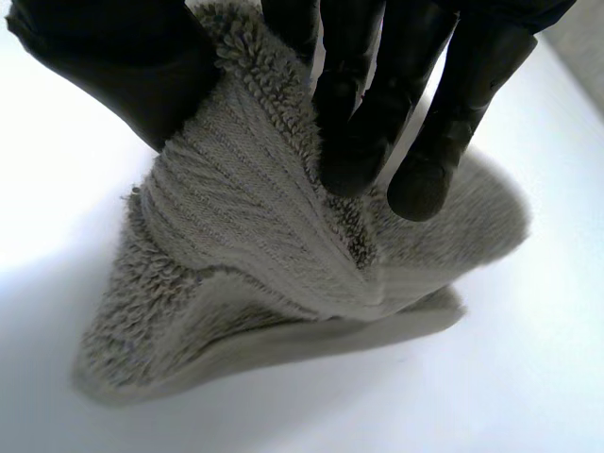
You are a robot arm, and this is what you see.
As far as I can tell, the spot at x=56, y=81 is 33 cm from the camera.
The image puts the spot at x=536, y=108 at a depth of 48 cm.
Checking the spot at x=566, y=17 against the spot at x=543, y=147, the one with less depth is the spot at x=543, y=147.
The spot at x=591, y=140 and the spot at x=566, y=17 are 20 cm apart.
